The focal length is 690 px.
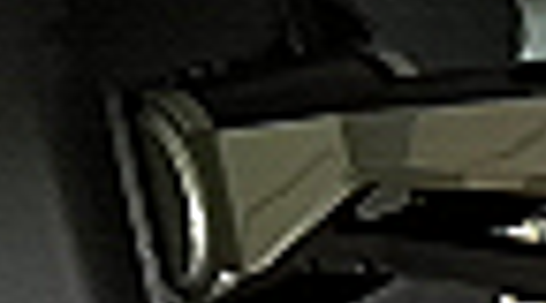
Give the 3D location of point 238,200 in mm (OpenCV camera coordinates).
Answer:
(-18, 25, 353)

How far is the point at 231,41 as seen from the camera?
537 millimetres

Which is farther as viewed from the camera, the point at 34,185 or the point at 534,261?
the point at 34,185

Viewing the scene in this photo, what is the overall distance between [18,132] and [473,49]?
41.9 centimetres

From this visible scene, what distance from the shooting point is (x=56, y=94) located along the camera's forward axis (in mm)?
413

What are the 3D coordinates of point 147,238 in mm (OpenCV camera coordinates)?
(-73, 51, 397)

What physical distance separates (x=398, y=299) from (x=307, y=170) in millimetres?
244

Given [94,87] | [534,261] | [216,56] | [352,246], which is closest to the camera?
[534,261]

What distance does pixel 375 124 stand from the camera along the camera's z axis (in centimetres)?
28.7

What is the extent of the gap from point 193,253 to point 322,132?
11.2 cm

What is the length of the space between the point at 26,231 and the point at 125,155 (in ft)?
0.250

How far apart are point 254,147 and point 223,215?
0.043m

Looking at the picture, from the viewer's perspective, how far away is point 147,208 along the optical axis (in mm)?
398

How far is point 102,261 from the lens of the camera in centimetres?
40.1

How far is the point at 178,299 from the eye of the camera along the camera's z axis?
0.414m

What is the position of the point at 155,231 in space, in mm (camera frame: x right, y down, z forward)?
(-69, 46, 400)

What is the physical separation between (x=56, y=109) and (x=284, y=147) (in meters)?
0.162

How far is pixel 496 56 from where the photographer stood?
663 millimetres

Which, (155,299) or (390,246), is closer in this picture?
(390,246)

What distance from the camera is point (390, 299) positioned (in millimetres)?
528

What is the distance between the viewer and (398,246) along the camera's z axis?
31.1 centimetres

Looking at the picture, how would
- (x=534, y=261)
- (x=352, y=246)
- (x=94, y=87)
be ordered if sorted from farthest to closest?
(x=94, y=87), (x=352, y=246), (x=534, y=261)

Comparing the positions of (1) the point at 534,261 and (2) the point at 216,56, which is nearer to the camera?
(1) the point at 534,261
